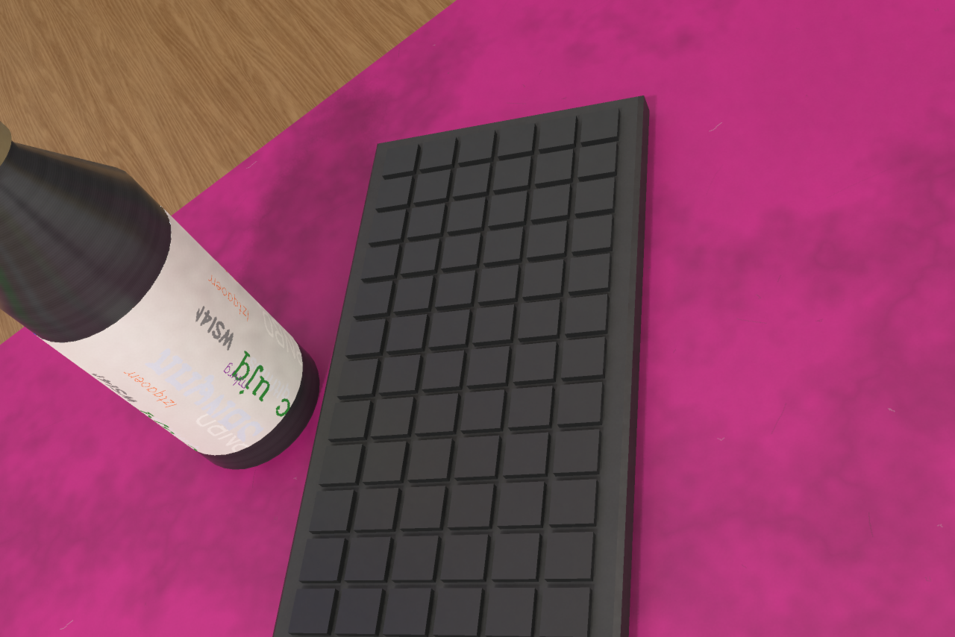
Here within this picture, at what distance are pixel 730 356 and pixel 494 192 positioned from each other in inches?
5.03

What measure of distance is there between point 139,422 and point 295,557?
0.425ft

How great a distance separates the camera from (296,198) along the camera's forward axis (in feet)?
1.708

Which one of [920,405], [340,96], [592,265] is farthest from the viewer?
[340,96]

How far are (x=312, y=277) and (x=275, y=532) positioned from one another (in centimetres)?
12.5

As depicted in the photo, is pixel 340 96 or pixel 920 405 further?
pixel 340 96

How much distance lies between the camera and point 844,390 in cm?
36.2

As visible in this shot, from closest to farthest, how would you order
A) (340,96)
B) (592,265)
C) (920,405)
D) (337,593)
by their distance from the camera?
(920,405) → (337,593) → (592,265) → (340,96)

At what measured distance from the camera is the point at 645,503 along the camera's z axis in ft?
1.205

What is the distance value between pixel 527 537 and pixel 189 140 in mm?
1927

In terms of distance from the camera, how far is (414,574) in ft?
1.204

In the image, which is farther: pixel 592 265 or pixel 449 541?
pixel 592 265

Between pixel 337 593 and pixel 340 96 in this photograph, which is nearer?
pixel 337 593

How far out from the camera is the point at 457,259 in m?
0.437

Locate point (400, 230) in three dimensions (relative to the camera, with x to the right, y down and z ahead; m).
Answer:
(-0.034, -0.038, 0.458)

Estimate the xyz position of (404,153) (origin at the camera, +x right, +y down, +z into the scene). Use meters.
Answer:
(-0.034, -0.076, 0.483)

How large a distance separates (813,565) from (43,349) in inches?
15.28

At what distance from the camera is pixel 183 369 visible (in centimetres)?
38.4

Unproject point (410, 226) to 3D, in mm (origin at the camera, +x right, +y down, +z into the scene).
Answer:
(-29, -40, 457)

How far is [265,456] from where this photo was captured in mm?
437

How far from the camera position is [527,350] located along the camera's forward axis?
39.9 centimetres

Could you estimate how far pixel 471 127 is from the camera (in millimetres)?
480

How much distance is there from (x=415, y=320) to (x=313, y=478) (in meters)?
0.075
